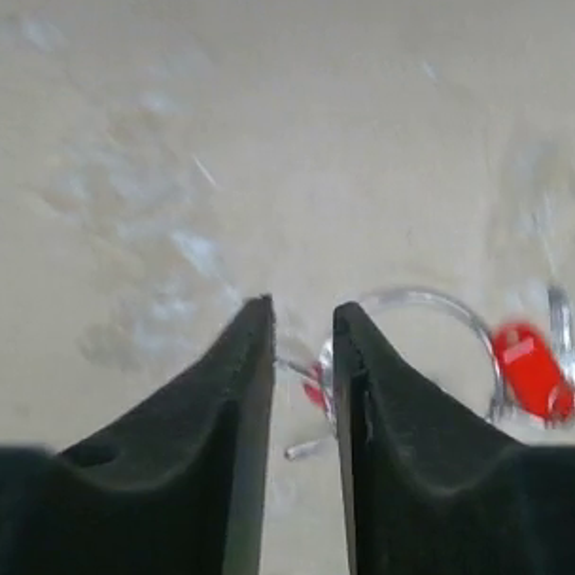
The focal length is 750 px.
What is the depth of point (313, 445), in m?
0.37
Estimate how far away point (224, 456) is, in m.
0.08
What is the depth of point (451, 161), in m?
0.32
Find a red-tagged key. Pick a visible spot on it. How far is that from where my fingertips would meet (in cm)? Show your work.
Where the fingertips would meet: at (294, 321), depth: about 15.0 cm
Red-tagged key: at (538, 384), depth: about 32.9 cm
Ahead = object depth - fingertip depth = 32.9 - 15.0 = 17.9 cm
Right of the fingertips: about 10.7 cm
Down from the fingertips: about 4.7 cm
Total distance = sqrt(ahead^2 + right^2 + down^2) = sqrt(17.9^2 + 10.7^2 + 4.7^2) = 21.4 cm
